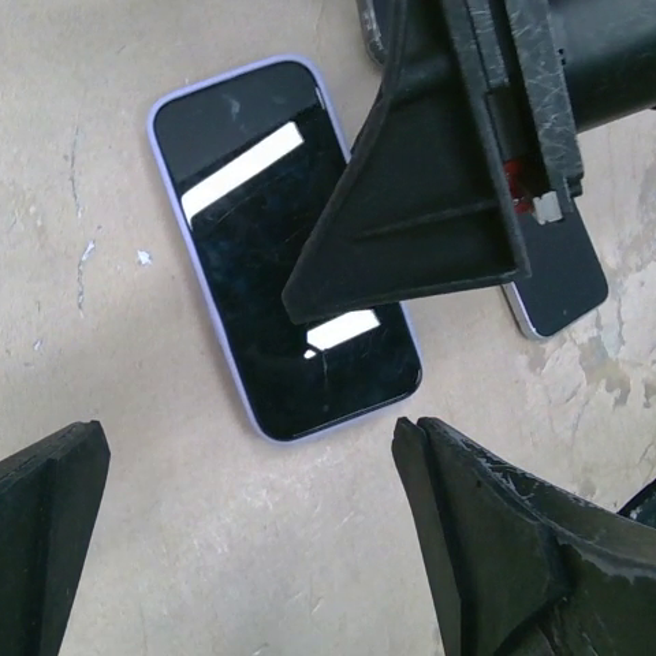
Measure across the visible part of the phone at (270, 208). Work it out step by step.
Actual size ≈ 15.8 cm
Edge pixels: (223, 75), (346, 422)
Size in the image = √((346 − 223)² + (422 − 75)²) = 368 px
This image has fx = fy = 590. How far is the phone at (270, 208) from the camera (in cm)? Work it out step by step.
Depth = focal length × actual size ÷ size in the image = 590 × 15.8 ÷ 368 = 25.3 cm
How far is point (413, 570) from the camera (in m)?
0.276
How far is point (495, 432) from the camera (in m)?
0.305
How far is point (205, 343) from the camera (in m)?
0.245
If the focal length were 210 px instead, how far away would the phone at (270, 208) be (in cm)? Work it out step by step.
Depth = focal length × actual size ÷ size in the image = 210 × 15.8 ÷ 368 = 9.0 cm
